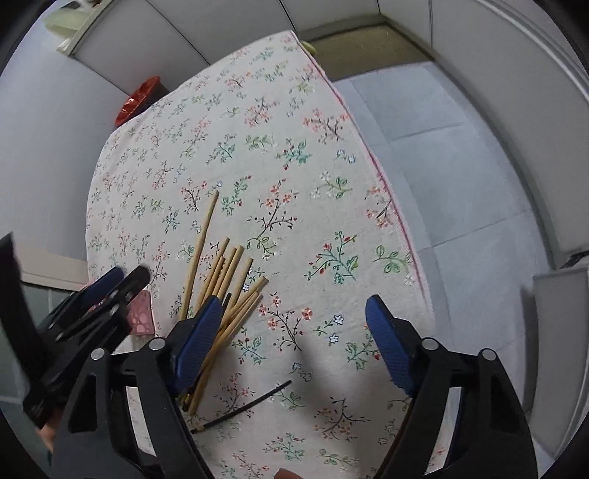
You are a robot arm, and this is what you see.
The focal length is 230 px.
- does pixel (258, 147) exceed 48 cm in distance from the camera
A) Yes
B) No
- B)
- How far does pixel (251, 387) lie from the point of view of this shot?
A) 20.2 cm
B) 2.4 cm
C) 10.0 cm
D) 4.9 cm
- A)
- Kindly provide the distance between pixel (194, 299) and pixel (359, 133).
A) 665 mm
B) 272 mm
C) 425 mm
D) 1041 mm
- B)
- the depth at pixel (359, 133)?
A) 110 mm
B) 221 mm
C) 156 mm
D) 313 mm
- B)
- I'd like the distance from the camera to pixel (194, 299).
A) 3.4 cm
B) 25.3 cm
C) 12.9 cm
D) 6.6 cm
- B)
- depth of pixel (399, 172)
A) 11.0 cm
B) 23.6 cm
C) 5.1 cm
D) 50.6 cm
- D)
